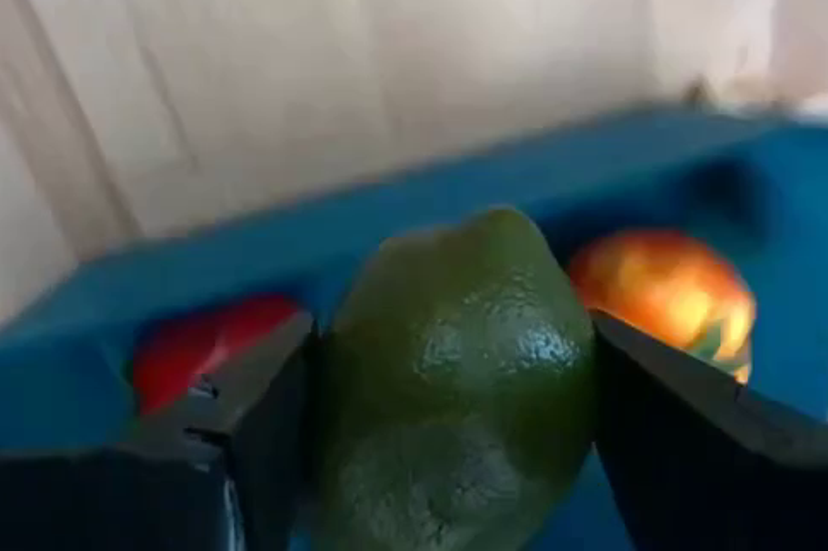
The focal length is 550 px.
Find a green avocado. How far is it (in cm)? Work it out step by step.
Position in the image: (448, 382)
Edge pixels: (323, 379), (594, 379)
Size in the image = 594 − 323 = 271 px
Real size ≈ 4.3 cm
Distance from the camera = focal length × real size / size in the image = 550 × 4.3 / 271 = 8.7 cm
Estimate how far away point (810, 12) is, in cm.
19.5
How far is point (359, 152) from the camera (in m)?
0.193
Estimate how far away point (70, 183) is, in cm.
18.2
